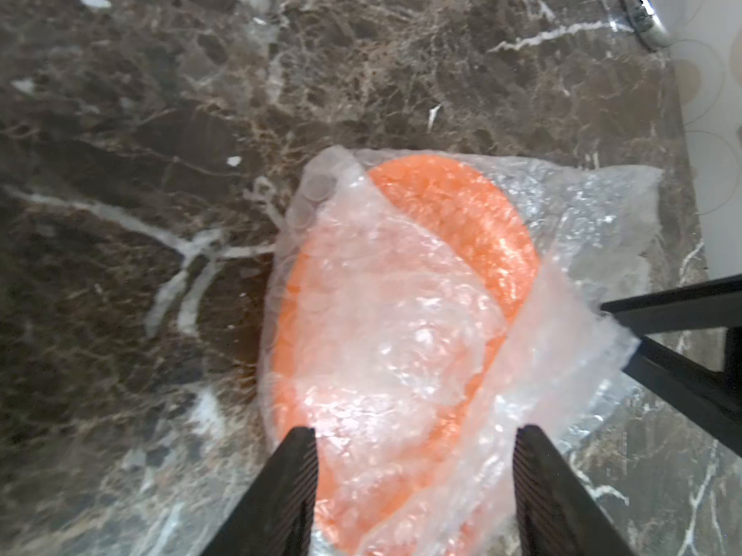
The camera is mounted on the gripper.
The alignment correction needed for the orange plate @ (x=435, y=188) in the end effector's frame is 1.0 centimetres right and 2.2 centimetres up.
Along the gripper's pointing direction, the bubble wrap sheet @ (x=402, y=381) lies ahead of the fingertips by 4.2 centimetres.
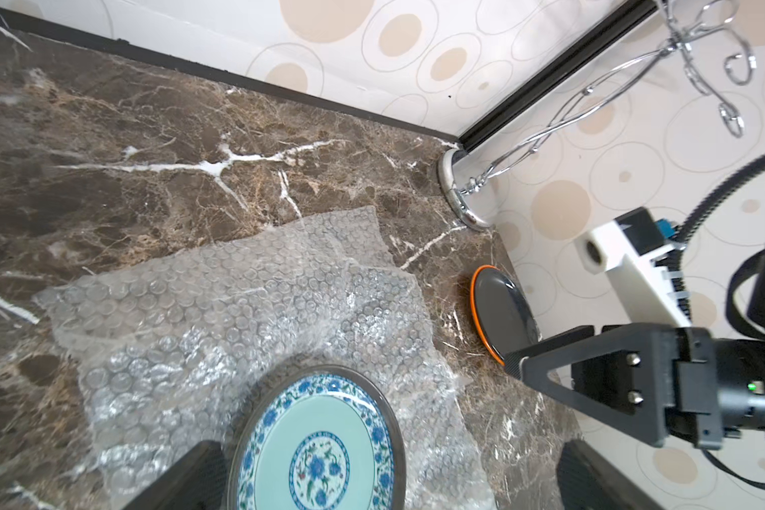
The alignment correction needed for the blue-patterned plate @ (x=314, y=497) in the end effector's frame is 5.7 centimetres left and 17.6 centimetres down.
Along the gripper's pointing direction, the blue-patterned plate @ (x=314, y=497) lies ahead of the fingertips by 9.4 centimetres.
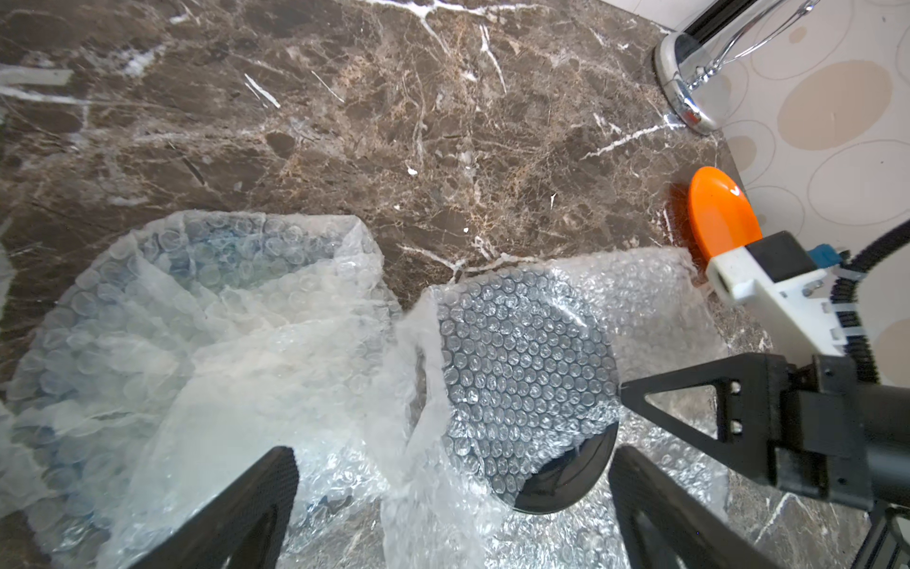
The alignment correction needed for the bubble wrap @ (x=222, y=326) in the end effector's frame is 9.9 centimetres left and 1.1 centimetres up.
Along the gripper's pointing direction, the bubble wrap @ (x=222, y=326) lies ahead of the fingertips by 5.3 centimetres.
